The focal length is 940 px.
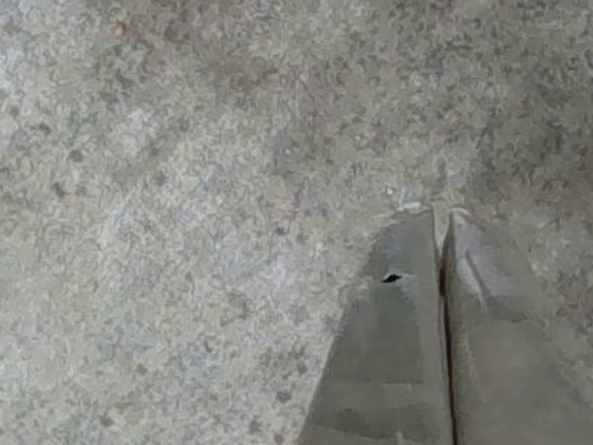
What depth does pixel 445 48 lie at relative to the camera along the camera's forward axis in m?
0.452

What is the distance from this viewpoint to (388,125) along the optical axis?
1.523ft

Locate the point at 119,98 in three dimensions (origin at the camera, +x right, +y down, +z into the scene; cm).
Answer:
(-8.7, -6.1, 47.3)

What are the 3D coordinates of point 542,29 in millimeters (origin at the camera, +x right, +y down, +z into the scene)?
(117, -92, 446)

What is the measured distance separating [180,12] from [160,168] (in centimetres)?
7.8

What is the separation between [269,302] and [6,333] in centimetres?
14.5

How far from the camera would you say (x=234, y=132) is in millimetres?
472

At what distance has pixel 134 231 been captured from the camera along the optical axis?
0.490m

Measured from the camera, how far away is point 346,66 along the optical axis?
1.506 ft

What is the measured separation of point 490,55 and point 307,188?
0.111m

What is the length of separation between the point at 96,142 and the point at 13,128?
0.043 meters

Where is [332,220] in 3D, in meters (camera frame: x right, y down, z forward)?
(0.018, -0.001, 0.478)

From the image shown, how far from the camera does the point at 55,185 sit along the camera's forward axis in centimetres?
48.8

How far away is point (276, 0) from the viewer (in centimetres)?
45.4

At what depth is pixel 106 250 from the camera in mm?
494

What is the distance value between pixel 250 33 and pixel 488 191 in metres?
0.141

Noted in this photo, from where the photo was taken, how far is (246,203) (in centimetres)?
48.0
